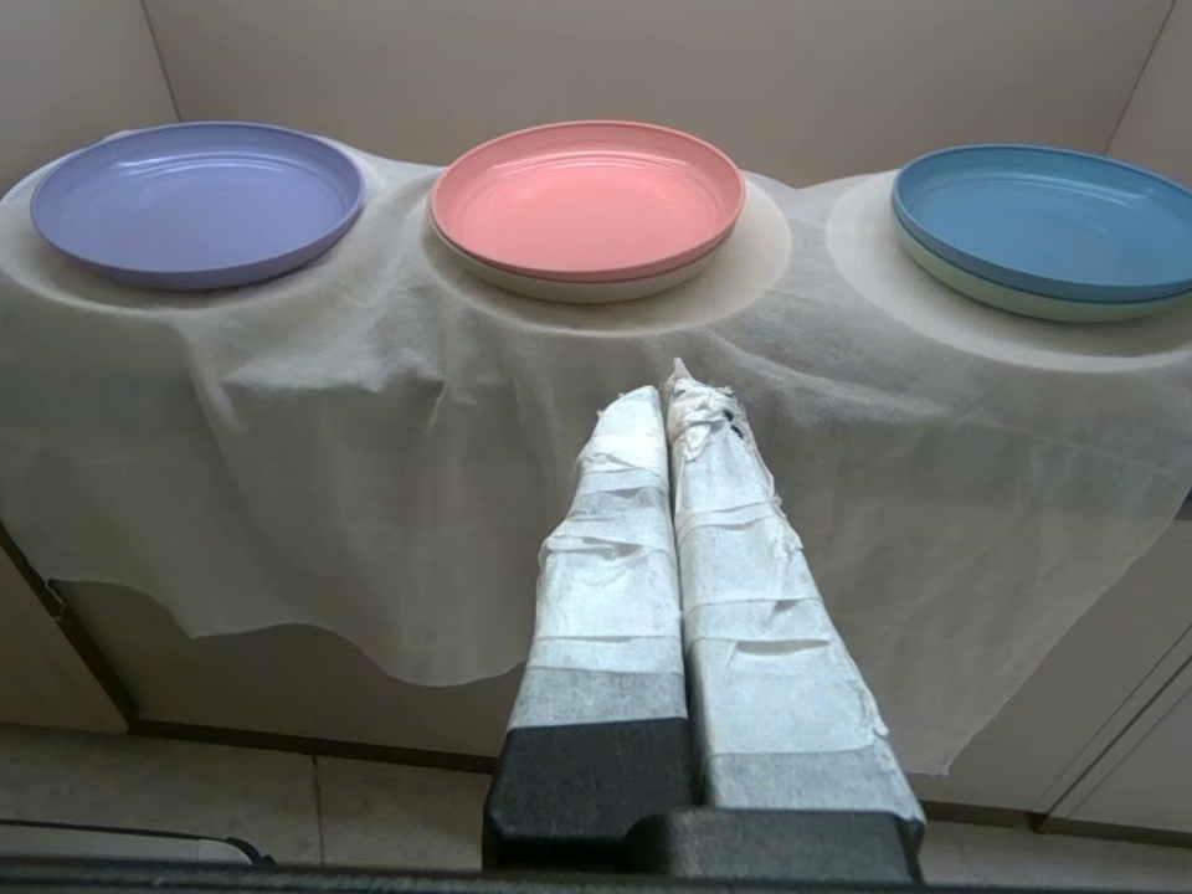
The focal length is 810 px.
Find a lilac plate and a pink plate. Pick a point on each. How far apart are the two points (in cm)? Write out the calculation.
Lilac plate: pixel (195, 206), depth ~ 53.1 cm
Pink plate: pixel (581, 200), depth ~ 53.8 cm
Offset across the image ~ 25.6 cm
Depth offset = 53.8 - 53.1 = 0.7 cm
Straight-line distance = sqrt(offset across the image**2 + depth offset**2) = sqrt(25.6**2 + 0.7**2) = 25.6 cm
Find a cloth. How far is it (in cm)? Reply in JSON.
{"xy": [278, 451], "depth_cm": 46.6}
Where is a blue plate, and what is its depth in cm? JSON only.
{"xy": [1057, 221], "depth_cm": 53.7}
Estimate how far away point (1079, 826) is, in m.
0.731
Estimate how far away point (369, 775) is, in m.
0.752
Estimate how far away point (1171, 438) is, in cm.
45.0
